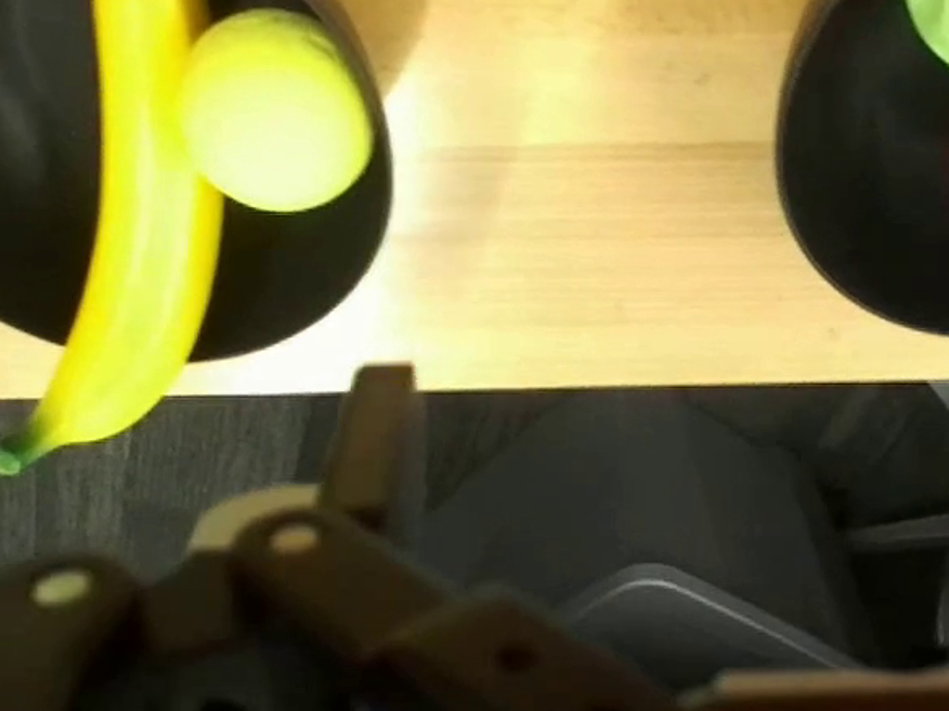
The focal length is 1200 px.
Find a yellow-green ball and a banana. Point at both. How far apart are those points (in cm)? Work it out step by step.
Yellow-green ball: at (279, 132), depth ≈ 33.1 cm
Banana: at (162, 206), depth ≈ 34.8 cm
Offset across the image ≈ 4.2 cm
Depth offset = 34.8 − 33.1 = 1.7 cm
Total distance = √(offset across the image² + depth offset²) = √(4.2² + 1.7²) = 4.5 cm
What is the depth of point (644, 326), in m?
0.476
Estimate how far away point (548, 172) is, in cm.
43.3
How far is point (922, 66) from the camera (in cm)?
39.4
